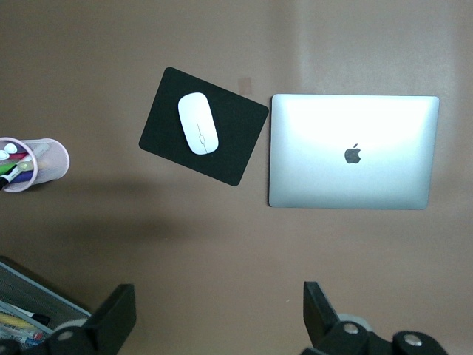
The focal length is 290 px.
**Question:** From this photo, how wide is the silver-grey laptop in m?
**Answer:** approximately 0.209 m

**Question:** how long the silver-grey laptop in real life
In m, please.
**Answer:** approximately 0.302 m

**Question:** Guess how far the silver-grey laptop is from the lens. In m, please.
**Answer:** approximately 0.531 m

